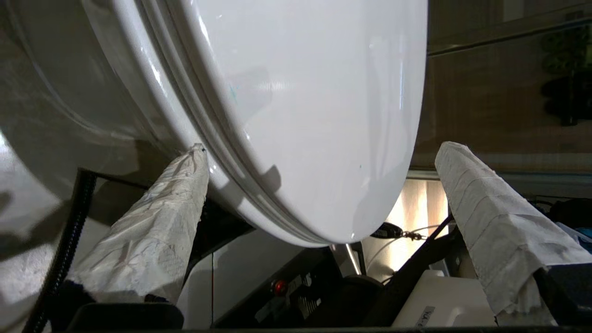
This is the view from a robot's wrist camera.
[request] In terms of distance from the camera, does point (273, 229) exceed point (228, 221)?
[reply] no
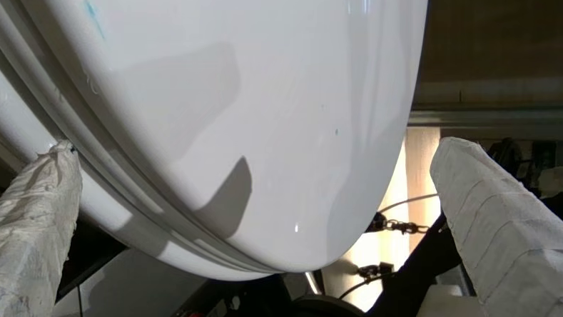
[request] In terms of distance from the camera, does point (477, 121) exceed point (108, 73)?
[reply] yes
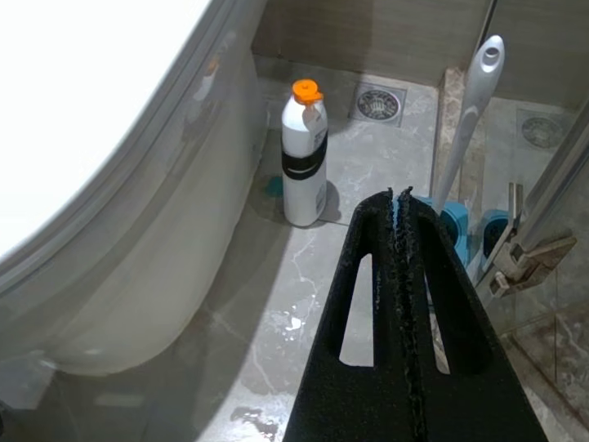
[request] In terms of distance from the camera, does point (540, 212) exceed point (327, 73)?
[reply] no
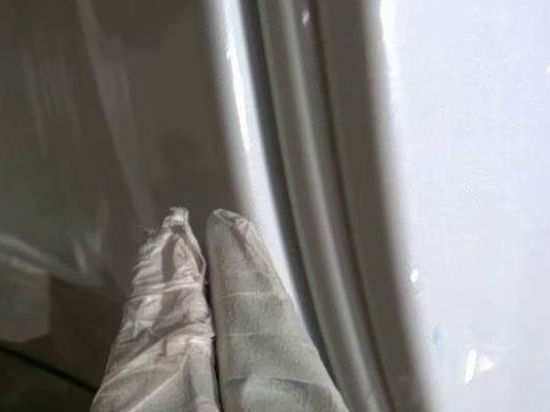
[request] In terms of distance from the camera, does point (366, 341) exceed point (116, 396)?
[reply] yes
